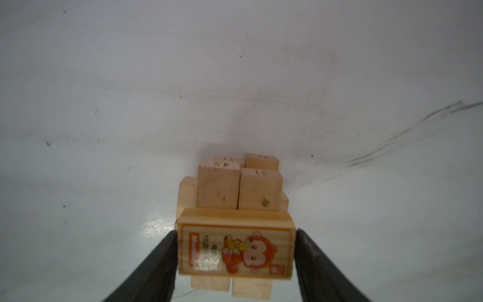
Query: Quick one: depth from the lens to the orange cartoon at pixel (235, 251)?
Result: 8.7cm.
